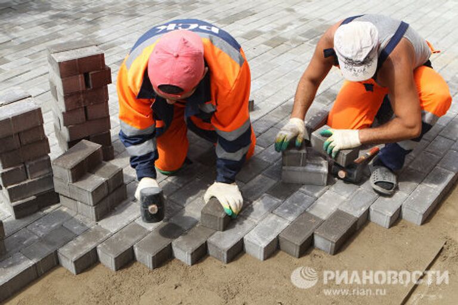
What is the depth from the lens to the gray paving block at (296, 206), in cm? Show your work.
Opposite edges: (272, 212), (314, 198)
True size across the line of sight ≈ 33.5 cm
Apparent size = √((314 − 272)² + (212 − 198)²) = 44 px
Focal length ≈ 520 px
Depth = focal length × true size / apparent size = 520 × 33.5 / 44 = 395.9 cm
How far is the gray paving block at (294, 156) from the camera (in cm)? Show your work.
Opposite edges: (281, 156), (306, 156)
True size across the line of sight ≈ 19.6 cm
Apparent size = 306 − 281 = 25 px
Depth = focal length × true size / apparent size = 520 × 19.6 / 25 = 407.7 cm
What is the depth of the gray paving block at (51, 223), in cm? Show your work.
Opposite edges: (32, 232), (68, 210)
True size across the line of sight ≈ 29.9 cm
Apparent size = √((68 − 32)² + (232 − 210)²) = 42 px
Depth = focal length × true size / apparent size = 520 × 29.9 / 42 = 370.2 cm
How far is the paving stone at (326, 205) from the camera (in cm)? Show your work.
Opposite edges: (306, 211), (346, 198)
True size across the line of sight ≈ 31.8 cm
Apparent size = √((346 − 306)² + (211 − 198)²) = 42 px
Depth = focal length × true size / apparent size = 520 × 31.8 / 42 = 393.7 cm
